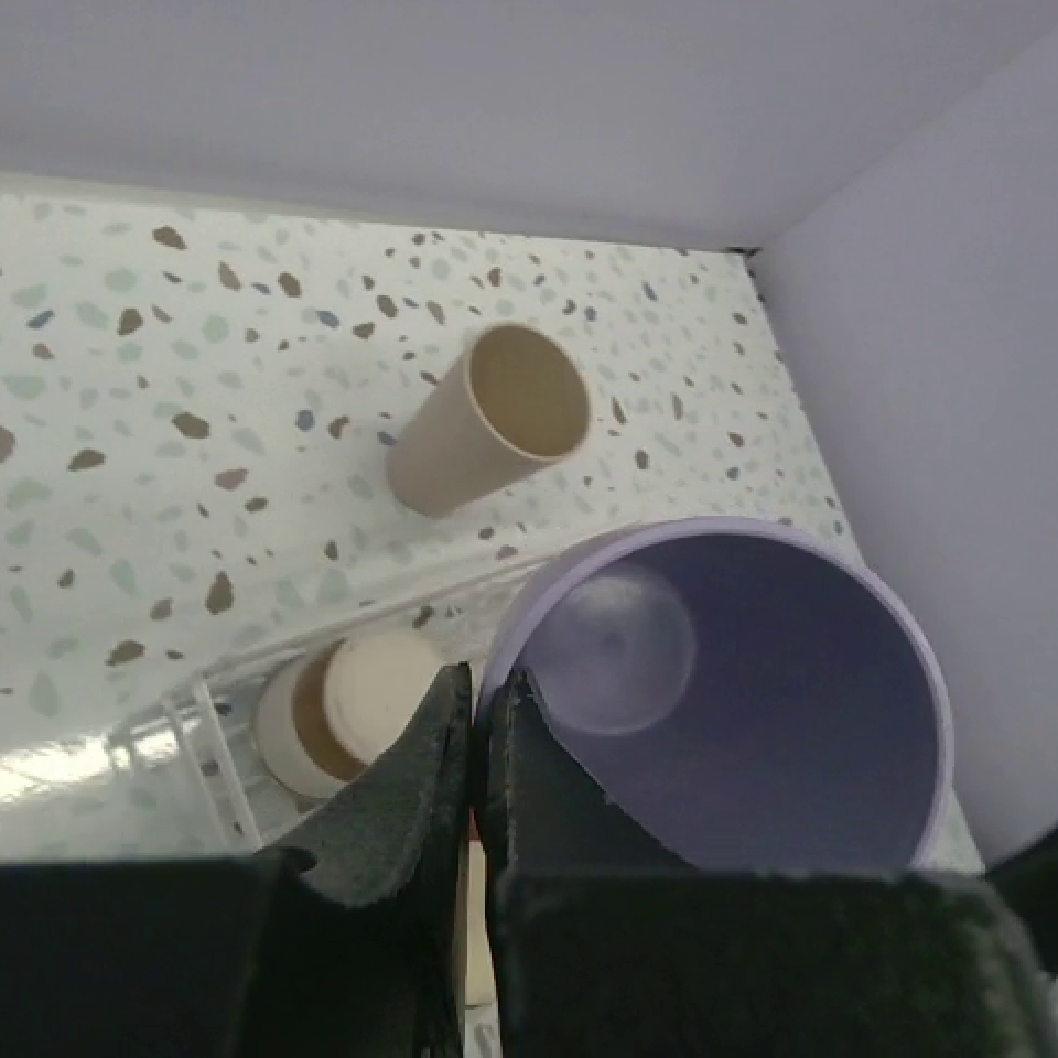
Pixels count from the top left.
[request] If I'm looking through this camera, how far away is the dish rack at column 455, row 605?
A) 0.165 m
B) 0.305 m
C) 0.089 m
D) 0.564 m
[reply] D
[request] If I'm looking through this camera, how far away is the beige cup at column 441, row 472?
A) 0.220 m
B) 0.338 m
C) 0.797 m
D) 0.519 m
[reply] D
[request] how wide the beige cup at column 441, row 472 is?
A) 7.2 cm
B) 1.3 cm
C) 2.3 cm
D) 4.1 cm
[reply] A
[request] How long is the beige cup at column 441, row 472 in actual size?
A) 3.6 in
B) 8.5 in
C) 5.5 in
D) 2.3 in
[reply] C
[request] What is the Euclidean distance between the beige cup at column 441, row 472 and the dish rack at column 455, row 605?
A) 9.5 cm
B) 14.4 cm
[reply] A
